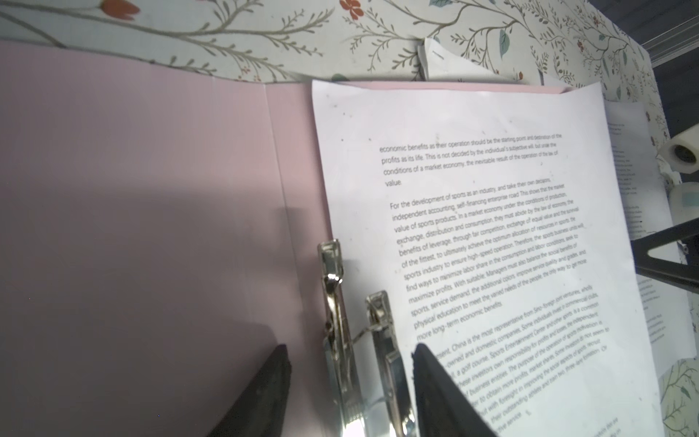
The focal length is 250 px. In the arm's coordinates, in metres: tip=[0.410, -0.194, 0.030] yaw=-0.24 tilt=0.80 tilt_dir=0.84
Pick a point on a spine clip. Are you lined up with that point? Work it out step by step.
Spine clip: at (332, 287)
Going straight down, the gripper lands at: (339, 355)
Gap right in the picture ≈ -0.006 m
Gap up in the picture ≈ 0.025 m
Picture right, in the arm's axes = (cos(yaw), sin(yaw)) = (cos(-0.24), sin(-0.24)) = (0.971, -0.238)
Picture up, in the arm's axes = (-sin(yaw), cos(yaw)) = (0.238, 0.971)
Move = gap right × picture right + gap up × picture up = -0.006 × (0.971, -0.238) + 0.025 × (0.238, 0.971) = (0.000, 0.026) m
Target = tip + move = (0.410, -0.194) + (0.000, 0.026) = (0.410, -0.168) m
Distance to move = √(0.000² + 0.026²) = 0.026 m
Lined up (within 0.02 m)? 0.026 ≥ 0.02, so no
